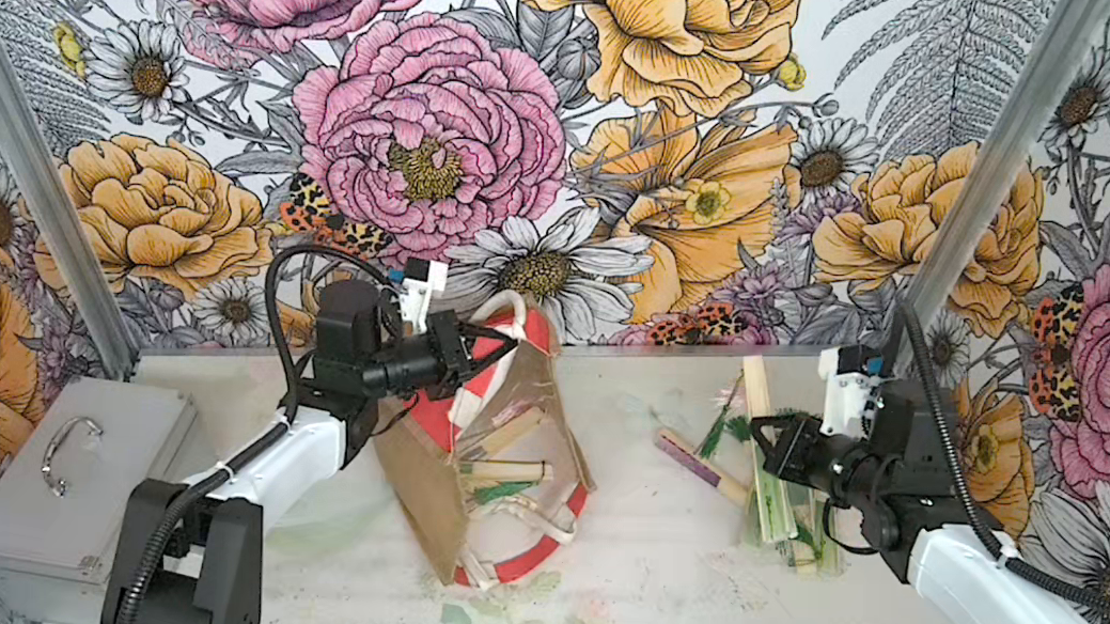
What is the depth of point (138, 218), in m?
1.086
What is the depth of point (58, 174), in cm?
102.9
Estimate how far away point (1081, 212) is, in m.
0.899
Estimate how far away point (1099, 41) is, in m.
0.872
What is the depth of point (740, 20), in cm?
90.6
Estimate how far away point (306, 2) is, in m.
0.889
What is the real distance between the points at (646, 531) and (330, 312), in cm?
52.1
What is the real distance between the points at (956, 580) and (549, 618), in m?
0.468
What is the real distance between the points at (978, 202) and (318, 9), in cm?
85.0
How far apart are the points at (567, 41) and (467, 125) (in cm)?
15.3
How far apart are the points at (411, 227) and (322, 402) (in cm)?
43.5
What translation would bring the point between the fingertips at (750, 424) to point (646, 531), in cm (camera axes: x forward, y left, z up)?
16.0, 8.0, -13.7
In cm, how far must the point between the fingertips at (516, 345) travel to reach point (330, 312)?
22.6
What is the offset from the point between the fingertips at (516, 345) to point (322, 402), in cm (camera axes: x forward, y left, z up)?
-13.2, 18.6, -6.6
